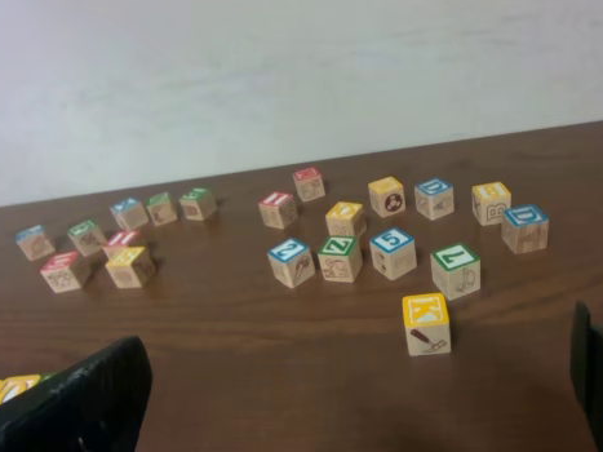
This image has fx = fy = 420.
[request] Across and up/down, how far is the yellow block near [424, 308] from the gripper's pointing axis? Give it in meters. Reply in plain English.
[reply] Aligning the claw with the yellow block near [424, 308] in the gripper frame takes 0.050 meters right and 0.110 meters down.
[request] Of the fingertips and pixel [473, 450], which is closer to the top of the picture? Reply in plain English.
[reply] The fingertips are nearer the top of the picture than pixel [473, 450].
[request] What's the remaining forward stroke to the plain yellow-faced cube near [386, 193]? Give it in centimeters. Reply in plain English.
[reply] Counting only the direction the gripper points, the plain yellow-faced cube near [386, 193] is ahead of the jaw tips by 35.2 centimeters.
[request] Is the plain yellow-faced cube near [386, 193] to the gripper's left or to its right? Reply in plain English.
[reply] From the hand's current position, the plain yellow-faced cube near [386, 193] is to the right.
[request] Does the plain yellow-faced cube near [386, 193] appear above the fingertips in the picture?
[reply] Yes.
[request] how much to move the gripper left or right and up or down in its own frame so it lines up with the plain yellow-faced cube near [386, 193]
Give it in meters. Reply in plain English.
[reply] Aligning the claw with the plain yellow-faced cube near [386, 193] in the gripper's own frame takes 0.035 meters right and 0.093 meters down.
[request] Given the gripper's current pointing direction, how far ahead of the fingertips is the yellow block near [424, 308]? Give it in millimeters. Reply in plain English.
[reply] Along the tool axis, the yellow block near [424, 308] sits beyond the tool tip by 172 millimeters.
